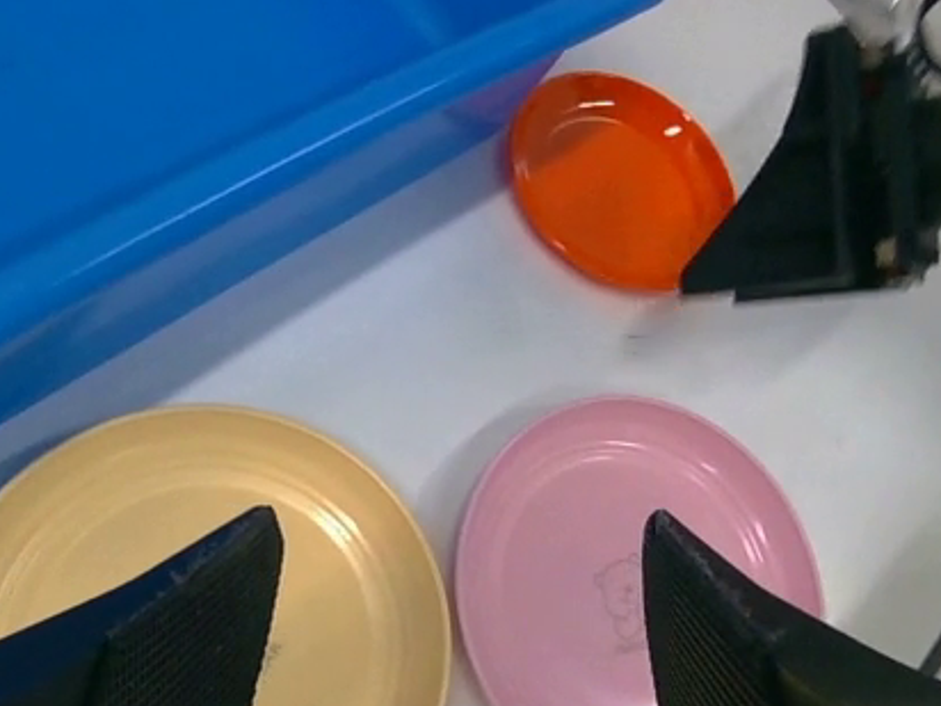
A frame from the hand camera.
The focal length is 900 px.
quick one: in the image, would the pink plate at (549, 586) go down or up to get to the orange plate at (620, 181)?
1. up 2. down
1.
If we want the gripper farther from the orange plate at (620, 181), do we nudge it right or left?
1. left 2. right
1.
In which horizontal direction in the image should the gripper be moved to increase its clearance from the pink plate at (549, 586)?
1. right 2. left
2.
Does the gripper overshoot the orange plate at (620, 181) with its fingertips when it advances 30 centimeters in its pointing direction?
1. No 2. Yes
1.
